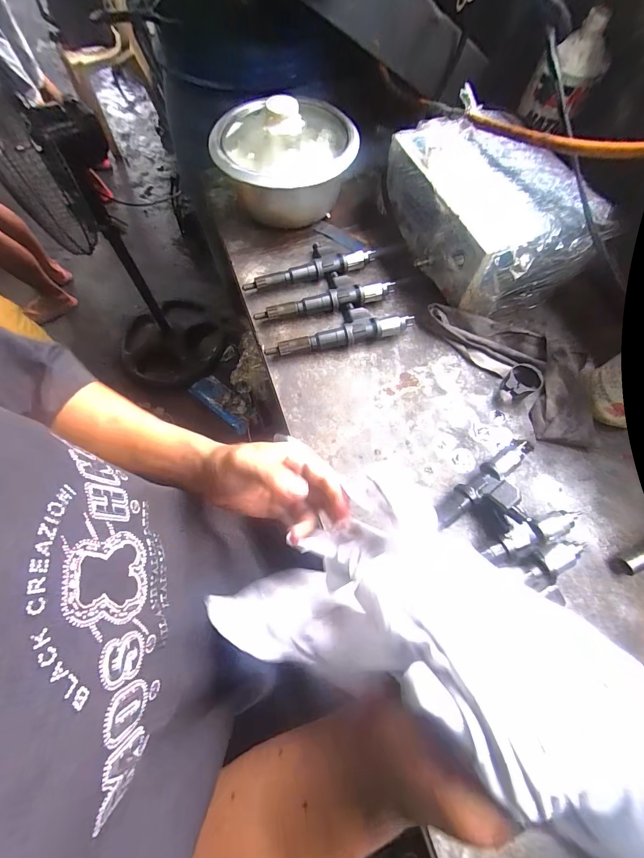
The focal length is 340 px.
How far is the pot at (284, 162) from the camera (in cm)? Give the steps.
Endpoints: (208, 152), (358, 152)
True size ≈ 23.9 cm
Size in pixels = 358 − 208 = 150 px
Distance from the camera = focal length × true size / size in pixels = 340 × 23.9 / 150 = 54.2 cm
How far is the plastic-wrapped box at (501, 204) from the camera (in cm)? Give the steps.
Endpoints: (393, 216), (585, 216)
True size ≈ 28.3 cm
Size in pixels = 585 − 393 = 192 px
Distance from the camera = focal length × true size / size in pixels = 340 × 28.3 / 192 = 50.1 cm
